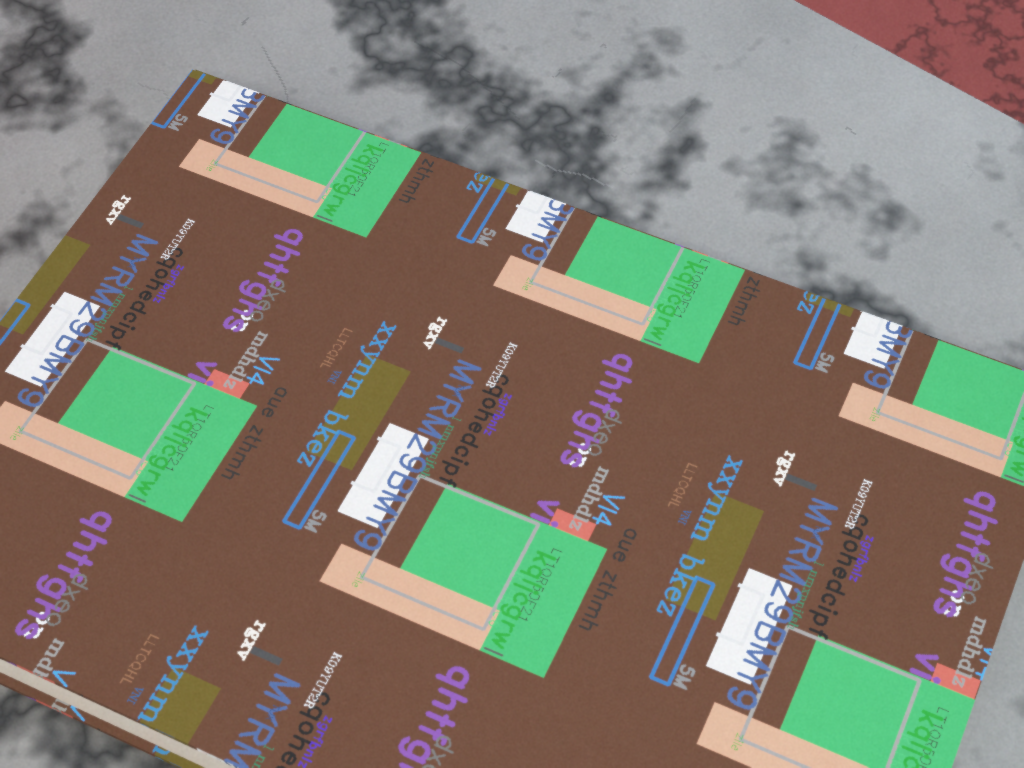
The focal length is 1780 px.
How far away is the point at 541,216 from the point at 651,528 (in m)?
0.065

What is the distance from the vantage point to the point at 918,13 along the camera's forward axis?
1.481m

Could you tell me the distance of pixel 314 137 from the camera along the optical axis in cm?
32.6

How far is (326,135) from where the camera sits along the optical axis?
1.070ft

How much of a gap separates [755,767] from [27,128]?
0.188 m

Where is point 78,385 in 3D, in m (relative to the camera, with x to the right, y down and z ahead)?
(-0.072, 0.000, 0.296)

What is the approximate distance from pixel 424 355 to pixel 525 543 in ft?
0.130

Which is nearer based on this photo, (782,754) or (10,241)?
(782,754)

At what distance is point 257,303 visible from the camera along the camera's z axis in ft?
1.001

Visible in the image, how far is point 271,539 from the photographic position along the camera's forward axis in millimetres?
280

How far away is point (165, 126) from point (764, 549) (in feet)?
0.445

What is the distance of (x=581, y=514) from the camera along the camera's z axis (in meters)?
0.283

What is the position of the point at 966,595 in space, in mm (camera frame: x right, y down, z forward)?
(70, 33, 275)

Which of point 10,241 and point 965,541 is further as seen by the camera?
point 10,241

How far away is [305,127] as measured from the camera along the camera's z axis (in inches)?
12.88

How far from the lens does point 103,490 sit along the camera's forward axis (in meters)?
0.285

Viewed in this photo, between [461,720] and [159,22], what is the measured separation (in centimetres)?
17.0

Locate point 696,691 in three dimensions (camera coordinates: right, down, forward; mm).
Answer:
(28, 46, 266)

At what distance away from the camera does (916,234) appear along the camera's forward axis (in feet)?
1.088
